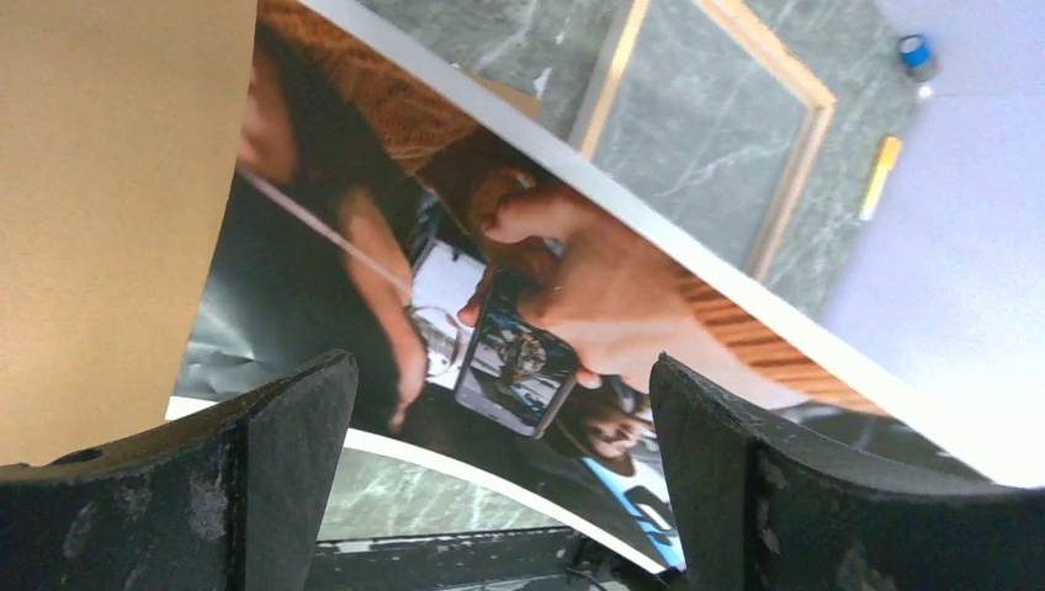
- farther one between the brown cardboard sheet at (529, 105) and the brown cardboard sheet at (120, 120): The brown cardboard sheet at (529, 105)
